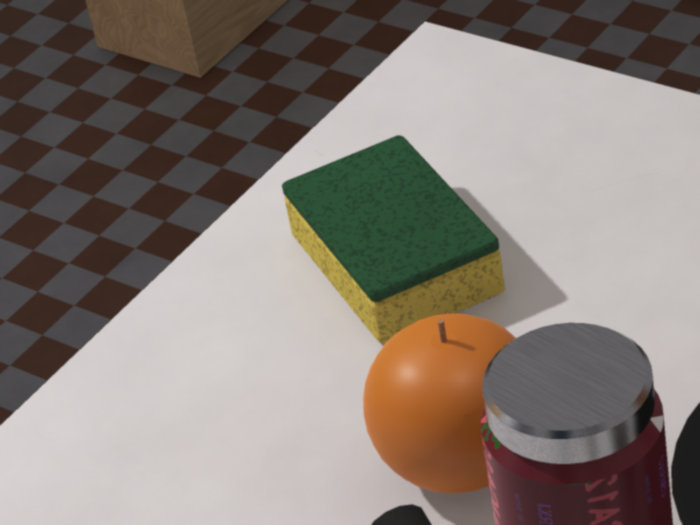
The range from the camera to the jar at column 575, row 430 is 0.75 m.
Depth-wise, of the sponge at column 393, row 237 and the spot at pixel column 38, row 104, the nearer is the sponge at column 393, row 237.
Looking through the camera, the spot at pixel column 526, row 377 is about 0.77 m away.
